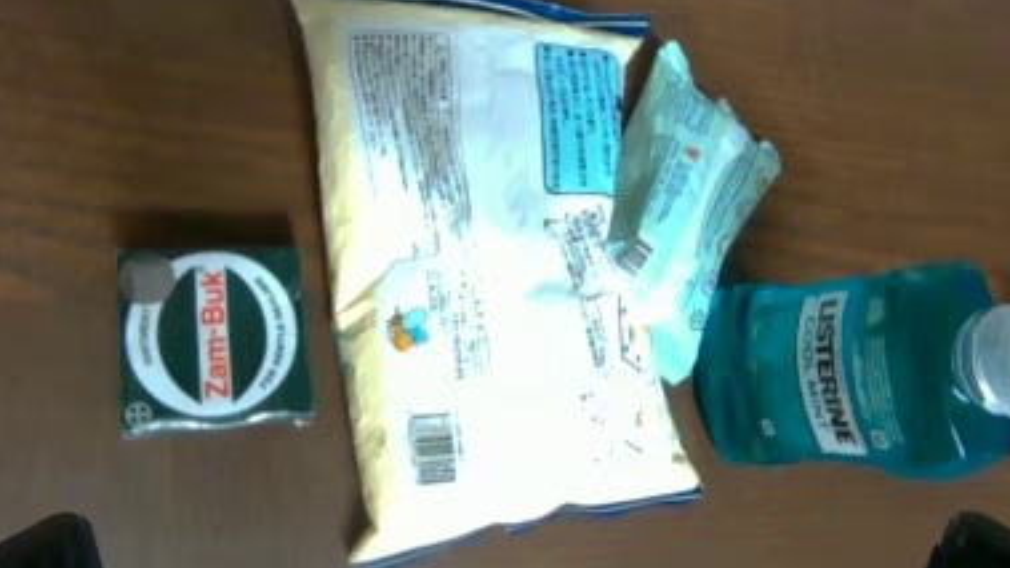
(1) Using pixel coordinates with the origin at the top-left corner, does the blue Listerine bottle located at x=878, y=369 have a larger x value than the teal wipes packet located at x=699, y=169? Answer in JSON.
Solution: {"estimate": "yes"}
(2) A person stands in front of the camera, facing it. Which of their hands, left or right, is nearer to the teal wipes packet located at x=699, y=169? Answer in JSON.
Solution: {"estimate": "left"}
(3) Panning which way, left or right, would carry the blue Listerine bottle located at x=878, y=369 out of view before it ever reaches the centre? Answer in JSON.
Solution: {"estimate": "left"}
